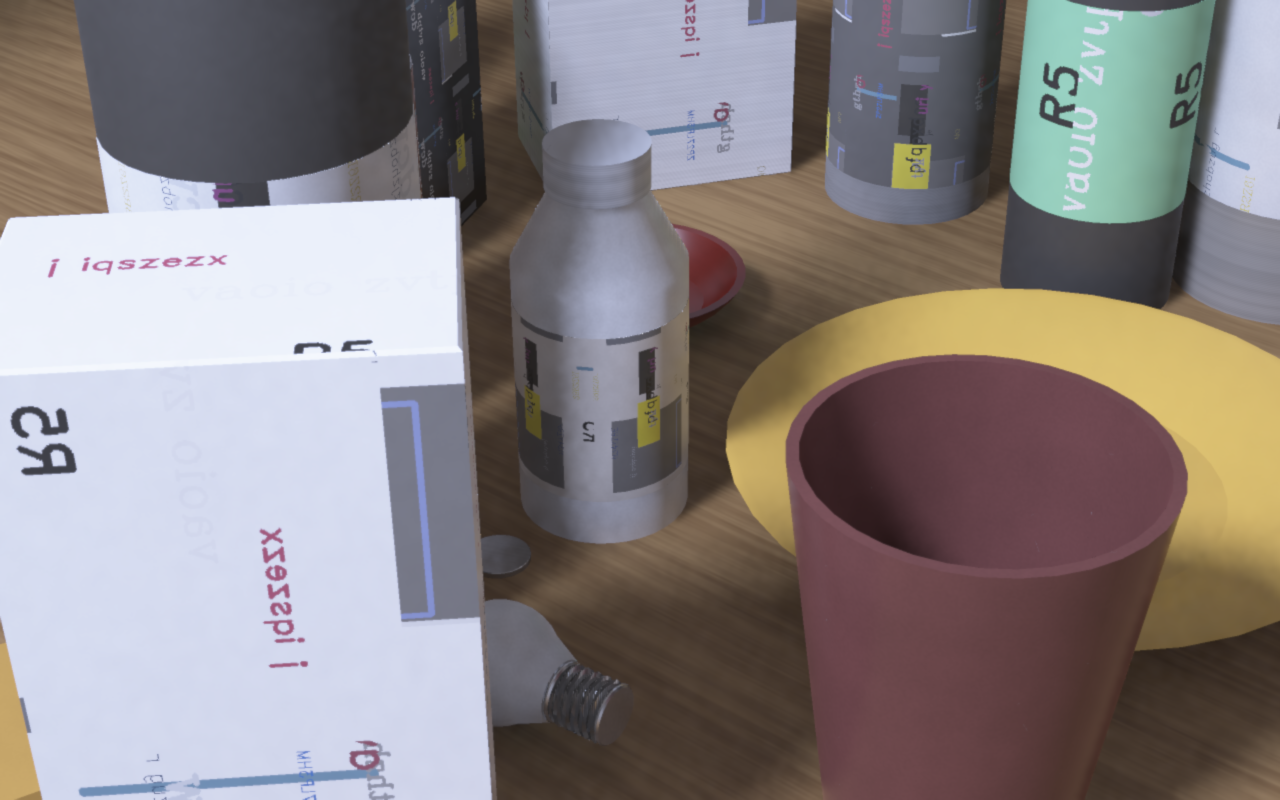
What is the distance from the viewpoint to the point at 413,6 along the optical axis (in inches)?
26.77

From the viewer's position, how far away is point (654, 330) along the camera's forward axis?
0.551 meters

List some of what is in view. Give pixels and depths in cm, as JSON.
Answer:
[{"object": "bottle", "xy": [601, 341], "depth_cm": 54.7}, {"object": "coin", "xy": [504, 556], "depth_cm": 57.5}]

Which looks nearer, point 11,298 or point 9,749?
point 11,298

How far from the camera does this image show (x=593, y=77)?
74.6cm

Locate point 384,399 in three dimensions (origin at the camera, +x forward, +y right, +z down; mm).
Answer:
(357, -46, 0)

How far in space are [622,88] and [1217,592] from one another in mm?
316

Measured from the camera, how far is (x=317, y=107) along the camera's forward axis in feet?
1.462

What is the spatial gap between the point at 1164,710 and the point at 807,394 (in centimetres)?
16.0

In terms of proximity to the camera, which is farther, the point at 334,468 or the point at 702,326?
the point at 702,326

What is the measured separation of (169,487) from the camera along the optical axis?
363 mm

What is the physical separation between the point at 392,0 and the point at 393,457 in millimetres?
138

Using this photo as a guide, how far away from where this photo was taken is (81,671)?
1.259ft

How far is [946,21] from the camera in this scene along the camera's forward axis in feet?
2.330

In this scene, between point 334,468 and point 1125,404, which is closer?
point 334,468

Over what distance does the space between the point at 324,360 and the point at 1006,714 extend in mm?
169

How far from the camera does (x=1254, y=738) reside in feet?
1.675

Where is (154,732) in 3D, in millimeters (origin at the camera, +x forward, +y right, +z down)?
(394, -96, 66)
